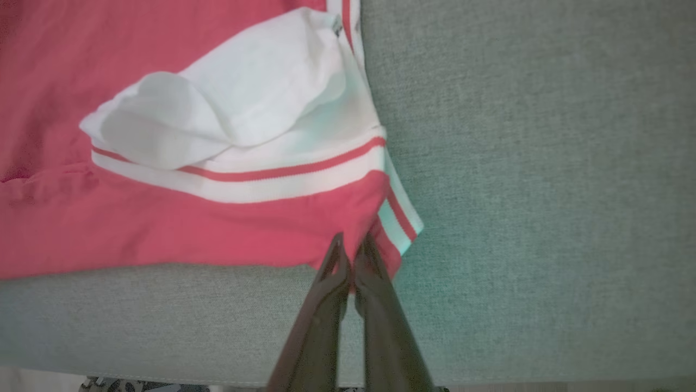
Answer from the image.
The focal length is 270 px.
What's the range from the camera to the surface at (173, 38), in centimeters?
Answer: 13.5
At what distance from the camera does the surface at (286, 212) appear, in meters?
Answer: 0.121
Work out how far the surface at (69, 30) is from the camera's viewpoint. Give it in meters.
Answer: 0.143
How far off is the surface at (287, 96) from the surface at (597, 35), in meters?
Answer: 0.132
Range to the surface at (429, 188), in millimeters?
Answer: 128
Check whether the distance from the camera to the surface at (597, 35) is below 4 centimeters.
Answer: No
